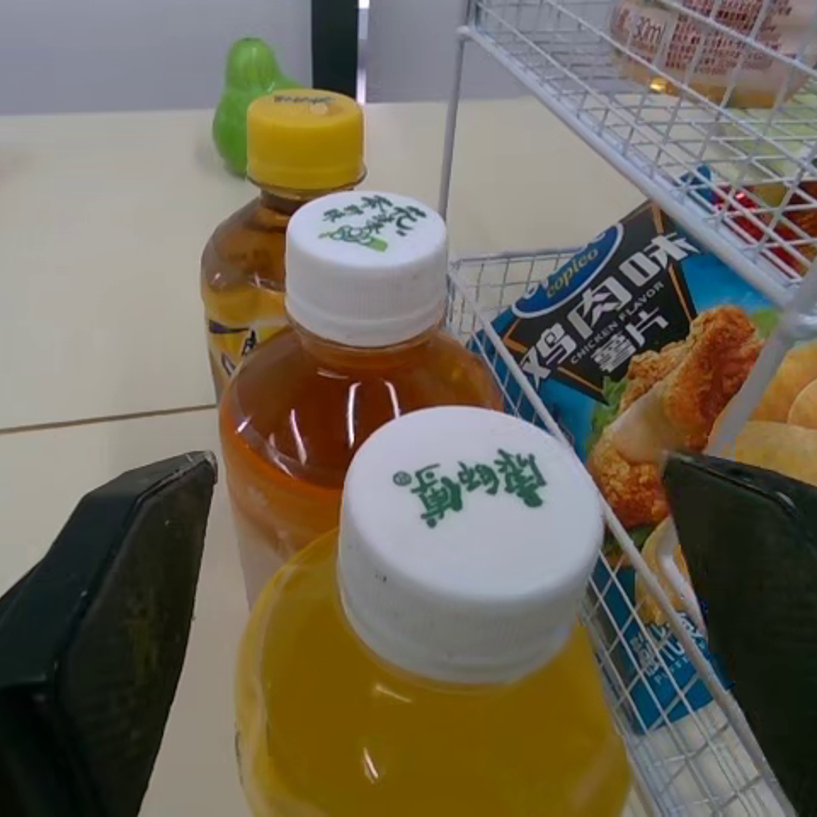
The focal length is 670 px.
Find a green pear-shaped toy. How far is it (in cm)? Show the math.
Pixel: (254, 75)
Opposite edges: (216, 145), (273, 52)
Apparent size = sqrt((273 - 216)^2 + (145 - 52)^2) = 109 px
Actual size: about 7.4 cm
Distance = focal length * actual size / apparent size = 670 * 7.4 / 109 = 45.5 cm
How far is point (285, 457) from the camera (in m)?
0.130
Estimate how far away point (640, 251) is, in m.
0.234
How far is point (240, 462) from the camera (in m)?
0.135
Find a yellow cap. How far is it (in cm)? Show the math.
Pixel: (303, 128)
Opposite edges: (247, 139), (363, 139)
Apparent size = 363 - 247 = 116 px
Actual size: about 2.9 cm
Distance = focal length * actual size / apparent size = 670 * 2.9 / 116 = 16.8 cm
